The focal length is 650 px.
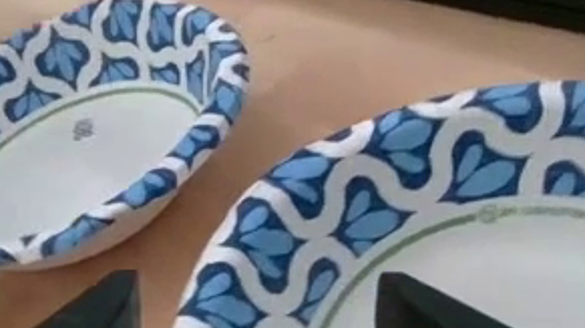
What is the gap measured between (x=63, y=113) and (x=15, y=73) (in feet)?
0.112

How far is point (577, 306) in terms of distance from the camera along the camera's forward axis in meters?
0.206

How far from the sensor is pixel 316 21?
0.370 m

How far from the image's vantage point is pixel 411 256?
227mm

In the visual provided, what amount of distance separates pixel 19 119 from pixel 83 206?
0.092 meters

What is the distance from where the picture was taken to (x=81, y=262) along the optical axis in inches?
10.51

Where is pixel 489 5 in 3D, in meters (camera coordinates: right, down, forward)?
(0.093, -0.076, 0.331)

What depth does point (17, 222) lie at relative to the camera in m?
0.293

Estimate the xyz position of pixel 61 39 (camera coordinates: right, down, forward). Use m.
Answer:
(-0.128, -0.069, 0.349)

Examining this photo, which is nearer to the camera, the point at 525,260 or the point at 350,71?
the point at 525,260

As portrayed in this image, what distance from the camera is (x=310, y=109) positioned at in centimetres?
31.2

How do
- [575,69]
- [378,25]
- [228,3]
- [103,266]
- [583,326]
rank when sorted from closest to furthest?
[583,326]
[103,266]
[575,69]
[378,25]
[228,3]

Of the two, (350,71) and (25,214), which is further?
(350,71)

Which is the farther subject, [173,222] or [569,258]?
[173,222]

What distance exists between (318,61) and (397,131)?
0.128m

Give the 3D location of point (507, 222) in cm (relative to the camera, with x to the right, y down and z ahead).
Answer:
(7.1, 2.0, 22.7)

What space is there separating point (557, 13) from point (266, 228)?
187 mm

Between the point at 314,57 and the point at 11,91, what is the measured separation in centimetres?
16.7

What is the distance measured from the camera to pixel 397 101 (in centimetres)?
30.4

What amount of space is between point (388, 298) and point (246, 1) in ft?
1.084

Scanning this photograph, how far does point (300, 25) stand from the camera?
37.2cm

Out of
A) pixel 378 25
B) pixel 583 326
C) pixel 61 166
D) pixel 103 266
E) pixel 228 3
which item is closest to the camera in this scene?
pixel 583 326

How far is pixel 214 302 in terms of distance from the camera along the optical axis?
0.184 meters
